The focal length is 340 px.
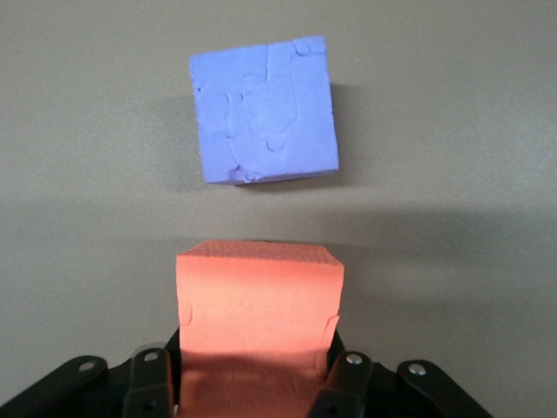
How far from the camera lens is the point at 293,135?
5.89 inches

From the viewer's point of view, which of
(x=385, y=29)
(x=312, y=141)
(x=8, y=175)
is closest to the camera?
(x=312, y=141)

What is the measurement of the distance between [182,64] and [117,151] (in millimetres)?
70

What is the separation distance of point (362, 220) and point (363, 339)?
0.07 metres

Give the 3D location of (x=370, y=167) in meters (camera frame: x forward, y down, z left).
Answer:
(0.206, -0.028, -0.054)

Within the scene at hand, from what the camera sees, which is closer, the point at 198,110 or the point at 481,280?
the point at 198,110

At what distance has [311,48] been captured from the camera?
0.15 metres

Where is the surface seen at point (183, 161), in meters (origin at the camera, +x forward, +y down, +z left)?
(0.214, -0.032, 0.062)

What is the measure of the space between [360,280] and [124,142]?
175 millimetres

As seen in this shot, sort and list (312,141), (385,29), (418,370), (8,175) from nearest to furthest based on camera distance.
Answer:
(418,370) → (312,141) → (385,29) → (8,175)

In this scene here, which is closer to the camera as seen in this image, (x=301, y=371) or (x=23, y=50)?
(x=301, y=371)

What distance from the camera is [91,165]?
0.716ft

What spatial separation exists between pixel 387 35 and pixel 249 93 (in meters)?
0.11

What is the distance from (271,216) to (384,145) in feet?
0.27

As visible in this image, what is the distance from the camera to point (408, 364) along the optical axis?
0.371 ft

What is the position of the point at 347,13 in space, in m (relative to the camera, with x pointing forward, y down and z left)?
(0.201, -0.120, -0.040)

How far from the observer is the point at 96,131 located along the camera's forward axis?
0.22 m

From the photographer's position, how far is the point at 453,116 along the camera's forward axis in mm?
200

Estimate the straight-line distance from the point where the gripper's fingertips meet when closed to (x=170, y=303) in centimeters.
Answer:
8.4

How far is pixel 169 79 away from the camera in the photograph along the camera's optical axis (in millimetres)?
211

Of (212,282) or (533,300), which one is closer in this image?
(212,282)

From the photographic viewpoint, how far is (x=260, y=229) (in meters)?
0.21

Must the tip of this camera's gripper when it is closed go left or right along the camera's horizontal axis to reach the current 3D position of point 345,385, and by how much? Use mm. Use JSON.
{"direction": "right", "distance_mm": 29}

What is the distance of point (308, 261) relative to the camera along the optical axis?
4.70 inches

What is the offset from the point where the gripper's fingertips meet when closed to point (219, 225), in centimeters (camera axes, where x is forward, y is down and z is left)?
(5.1, -5.4, 2.9)

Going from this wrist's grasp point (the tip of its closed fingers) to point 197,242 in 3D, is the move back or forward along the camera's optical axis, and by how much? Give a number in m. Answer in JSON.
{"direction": "forward", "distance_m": 0.052}

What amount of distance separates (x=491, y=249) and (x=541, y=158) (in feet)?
0.20
